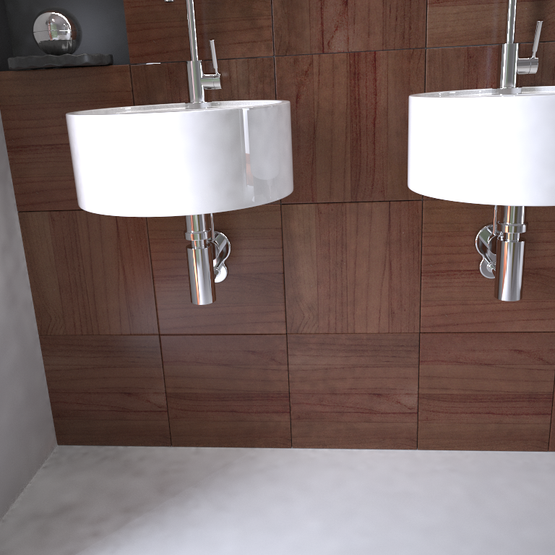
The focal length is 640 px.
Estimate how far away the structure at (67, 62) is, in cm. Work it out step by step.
Opposite edges: (7, 63), (112, 58)
Physical span ≈ 23.1 cm
Apparent span = √((112 - 7)² + (63 - 58)²) = 105 px
Distance = focal length · physical span / apparent span = 640 · 23.1 / 105 = 140.8 cm
